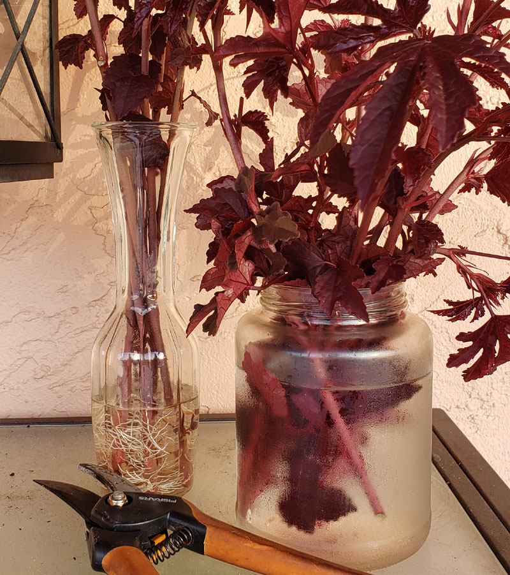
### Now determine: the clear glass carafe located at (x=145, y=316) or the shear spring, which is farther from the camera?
the clear glass carafe

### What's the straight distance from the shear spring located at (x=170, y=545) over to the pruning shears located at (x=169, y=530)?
around 0.8 centimeters

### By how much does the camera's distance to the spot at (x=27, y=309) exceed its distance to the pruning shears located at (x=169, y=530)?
around 24.8 centimeters

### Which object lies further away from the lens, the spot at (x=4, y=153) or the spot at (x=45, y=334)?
the spot at (x=45, y=334)

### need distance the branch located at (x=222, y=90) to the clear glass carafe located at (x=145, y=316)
around 16.5 centimeters

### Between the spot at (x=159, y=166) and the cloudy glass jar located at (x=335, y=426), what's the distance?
around 20.1 centimeters

